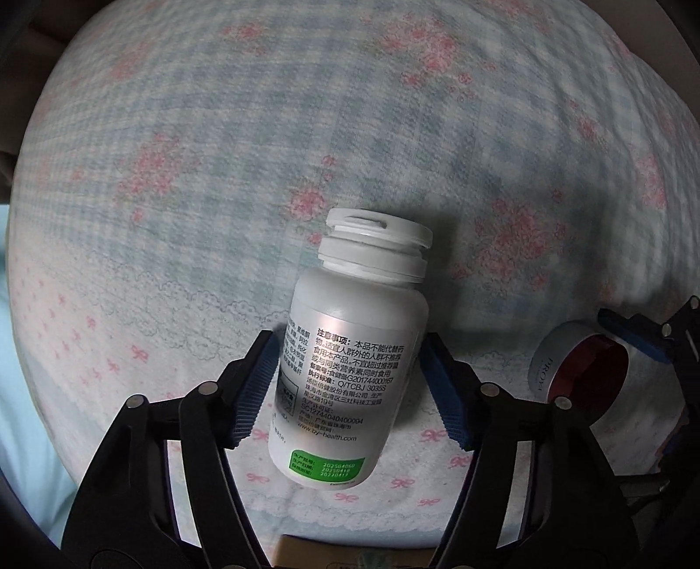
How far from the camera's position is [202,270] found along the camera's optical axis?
114 mm

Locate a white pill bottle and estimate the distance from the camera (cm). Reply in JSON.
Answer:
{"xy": [350, 372], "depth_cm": 7.4}

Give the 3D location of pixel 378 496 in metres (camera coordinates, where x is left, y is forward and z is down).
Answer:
(-0.018, 0.126, 0.147)

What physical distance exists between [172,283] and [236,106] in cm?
9.3

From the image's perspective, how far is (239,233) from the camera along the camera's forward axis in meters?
0.111

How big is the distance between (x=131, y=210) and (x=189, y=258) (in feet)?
0.176

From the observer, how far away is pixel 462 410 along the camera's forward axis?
0.065 metres

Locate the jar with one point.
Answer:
[582,372]

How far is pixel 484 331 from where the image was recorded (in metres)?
0.111

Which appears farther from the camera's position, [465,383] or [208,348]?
[208,348]

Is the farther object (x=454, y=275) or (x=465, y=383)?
(x=454, y=275)

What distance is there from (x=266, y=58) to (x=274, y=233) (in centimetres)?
9.0

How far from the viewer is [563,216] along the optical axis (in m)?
0.100

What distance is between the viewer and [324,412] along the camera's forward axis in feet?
0.248

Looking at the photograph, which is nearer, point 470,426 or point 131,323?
point 470,426

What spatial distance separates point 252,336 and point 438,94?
0.457ft

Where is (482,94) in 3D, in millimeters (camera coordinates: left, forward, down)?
(-62, 95, -81)

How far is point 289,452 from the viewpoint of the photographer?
0.079 meters

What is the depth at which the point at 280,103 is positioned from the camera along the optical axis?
0.102 m
